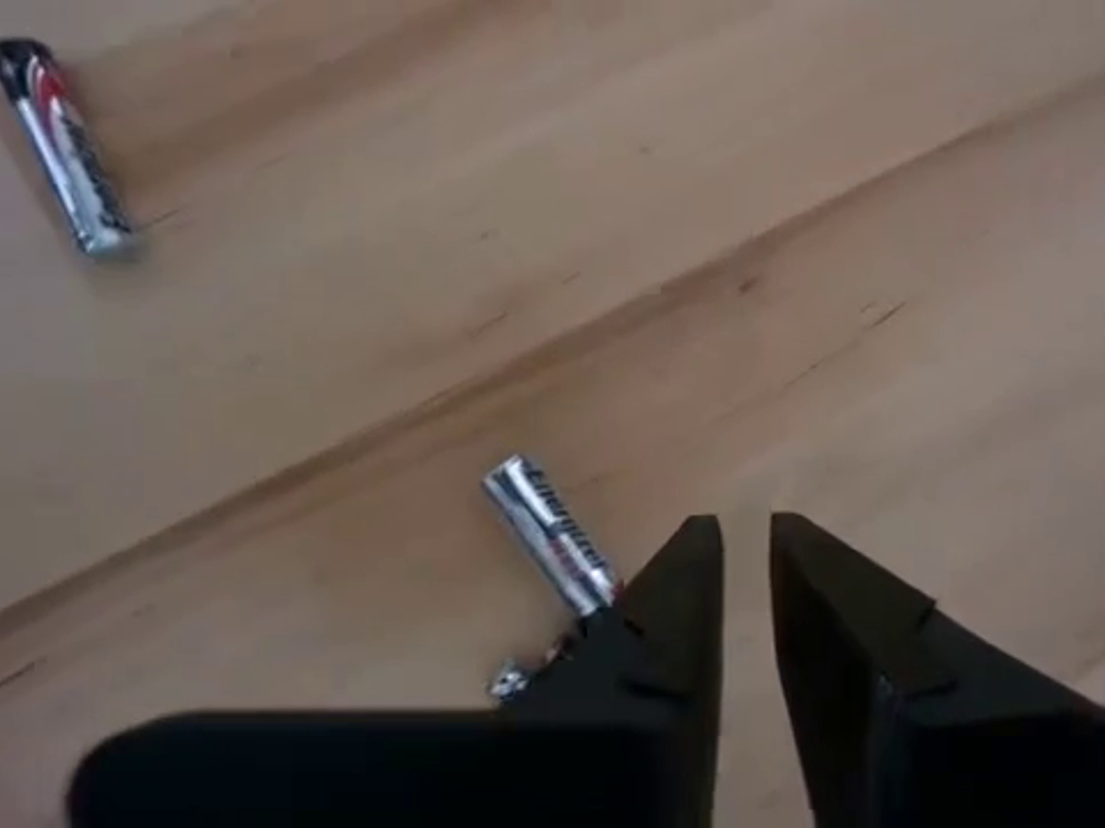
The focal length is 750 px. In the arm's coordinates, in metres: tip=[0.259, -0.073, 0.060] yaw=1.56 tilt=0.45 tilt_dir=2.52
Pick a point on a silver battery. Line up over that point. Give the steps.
Silver battery: pixel (551, 534)
Going straight down, the gripper lands at: (638, 509)
Error right in the picture ≈ -0.021 m
Error up in the picture ≈ -0.003 m
Picture right, in the arm's axes = (cos(yaw), sin(yaw)) = (cos(1.56), sin(1.56)) = (0.011, 1.000)
Picture up, in the arm's axes = (-sin(yaw), cos(yaw)) = (-1.000, 0.011)
Move = error right × picture right + error up × picture up = -0.021 × (0.011, 1.000) + (-0.003) × (-1.000, 0.011) = (0.003, -0.021) m
Target = tip + move = (0.259, -0.073) + (0.003, -0.021) = (0.262, -0.094) m
Length of the move = √(0.003² + (-0.021)²) = 0.021 m
Already lined up (within 0.02 m)? 0.021 ≥ 0.02, so no
